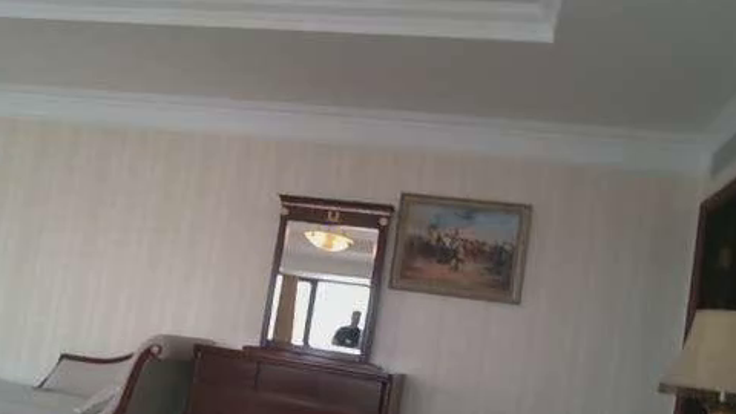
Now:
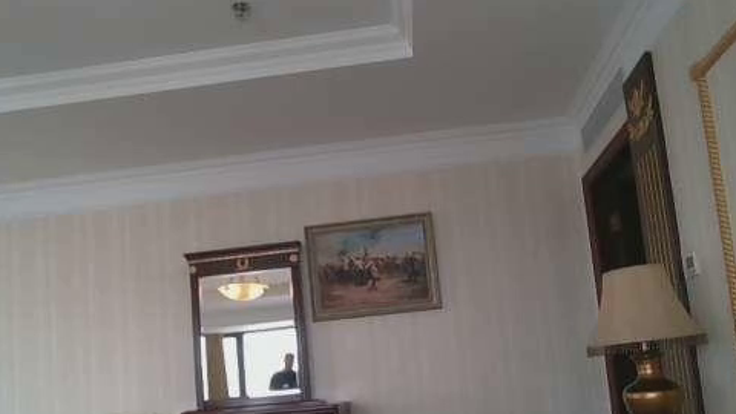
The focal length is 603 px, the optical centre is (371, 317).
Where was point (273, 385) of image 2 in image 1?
[336, 339]
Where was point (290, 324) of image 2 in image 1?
[366, 283]
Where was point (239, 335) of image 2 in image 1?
[315, 281]
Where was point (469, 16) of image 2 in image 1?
[623, 10]
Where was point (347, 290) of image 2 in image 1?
[428, 265]
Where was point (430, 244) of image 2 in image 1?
[522, 237]
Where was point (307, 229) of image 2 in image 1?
[404, 195]
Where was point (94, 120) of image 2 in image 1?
[223, 47]
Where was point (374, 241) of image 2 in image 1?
[467, 222]
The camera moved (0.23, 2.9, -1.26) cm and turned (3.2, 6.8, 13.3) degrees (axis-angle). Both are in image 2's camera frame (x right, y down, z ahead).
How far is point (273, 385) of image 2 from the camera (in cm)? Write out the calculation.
Same point in image 1: (336, 339)
Lens distortion: small
Without the rotation = (336, 339) rotated by (-3.2, -6.8, -13.3) degrees = (274, 389)
Shift in y = 389 - 385 = 4 px, too small to triangulate
Estimated depth ≈ 361.2 cm
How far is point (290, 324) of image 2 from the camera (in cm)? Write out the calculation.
Same point in image 1: (366, 283)
Lens distortion: small
Without the rotation = (366, 283) rotated by (-3.2, -6.8, -13.3) degrees = (291, 327)
Shift in y = 327 - 324 = 3 px, too small to triangulate
Estimated depth ≈ 363.7 cm
